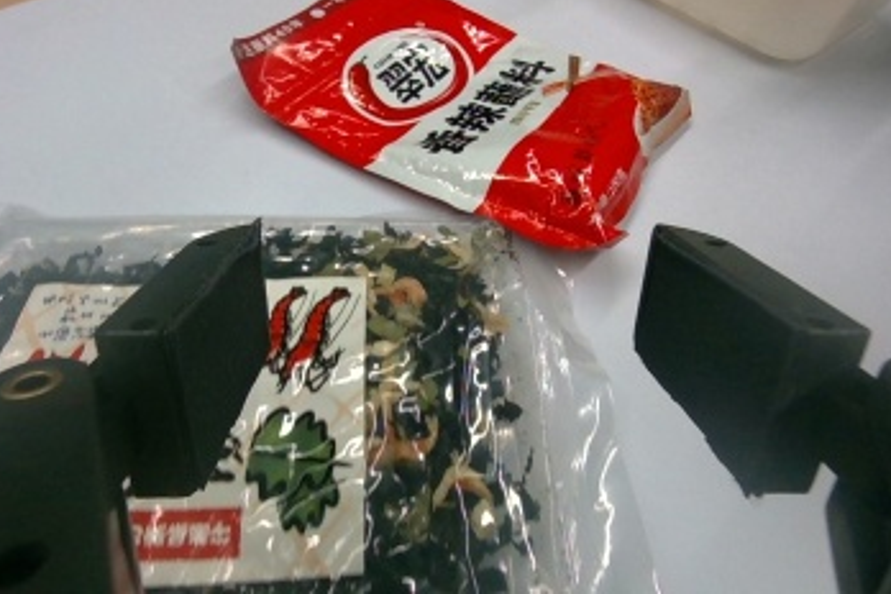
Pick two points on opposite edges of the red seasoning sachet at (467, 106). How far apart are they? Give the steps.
True size ≈ 21.1 cm
Edge pixels: (273, 26), (642, 179)
Size in pixels = √((642 - 273)² + (179 - 26)²) = 399 px
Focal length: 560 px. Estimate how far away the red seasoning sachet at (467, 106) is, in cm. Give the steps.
Depth = focal length · true size / size in pixels = 560 · 21.1 / 399 = 29.6 cm
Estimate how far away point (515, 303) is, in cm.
21.2
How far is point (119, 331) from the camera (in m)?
0.072
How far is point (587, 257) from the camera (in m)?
0.245
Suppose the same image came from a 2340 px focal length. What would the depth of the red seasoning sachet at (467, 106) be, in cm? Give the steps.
Depth = focal length · true size / size in pixels = 2340 · 21.1 / 399 = 123.7 cm
